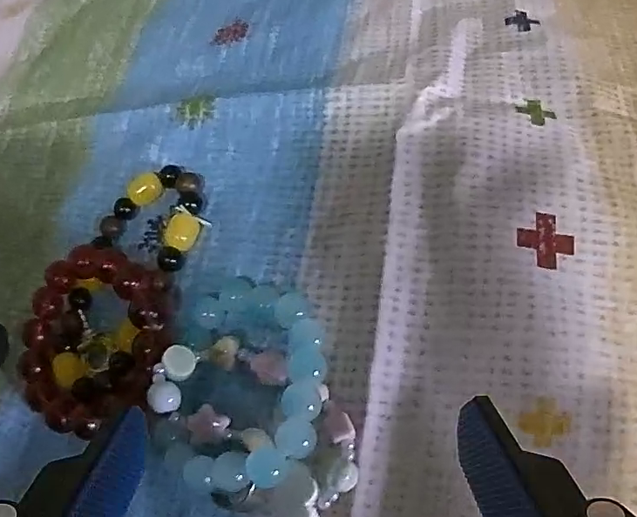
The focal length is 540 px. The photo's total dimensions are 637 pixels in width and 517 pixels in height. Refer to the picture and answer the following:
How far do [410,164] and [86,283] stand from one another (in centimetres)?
13.1

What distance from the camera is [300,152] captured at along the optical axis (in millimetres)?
203

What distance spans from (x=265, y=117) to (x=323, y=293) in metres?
0.083

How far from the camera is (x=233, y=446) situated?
157 mm

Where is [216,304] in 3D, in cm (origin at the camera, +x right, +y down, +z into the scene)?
(-3.5, 1.5, 17.9)

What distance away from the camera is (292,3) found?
252 millimetres

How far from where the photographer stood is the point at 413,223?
178 mm

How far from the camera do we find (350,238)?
181 millimetres

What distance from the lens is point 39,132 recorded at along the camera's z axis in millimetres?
247

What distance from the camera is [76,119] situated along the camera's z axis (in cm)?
24.5

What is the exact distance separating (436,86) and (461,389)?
0.393 ft

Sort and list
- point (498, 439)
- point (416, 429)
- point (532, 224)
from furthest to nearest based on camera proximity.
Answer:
point (532, 224) → point (416, 429) → point (498, 439)

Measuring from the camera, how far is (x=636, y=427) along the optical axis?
0.444 feet

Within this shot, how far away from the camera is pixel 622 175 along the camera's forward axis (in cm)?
17.2

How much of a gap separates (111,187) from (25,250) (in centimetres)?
4.9

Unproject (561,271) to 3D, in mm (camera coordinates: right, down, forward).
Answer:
(78, 4, 160)

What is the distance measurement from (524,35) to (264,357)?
176 millimetres

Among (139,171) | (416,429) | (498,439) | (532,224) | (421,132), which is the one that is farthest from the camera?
(139,171)

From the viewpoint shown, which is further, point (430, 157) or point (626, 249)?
point (430, 157)

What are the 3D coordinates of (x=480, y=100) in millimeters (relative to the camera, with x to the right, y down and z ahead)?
(63, -62, 197)

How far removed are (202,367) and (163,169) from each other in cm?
8.5

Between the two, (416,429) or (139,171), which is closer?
(416,429)
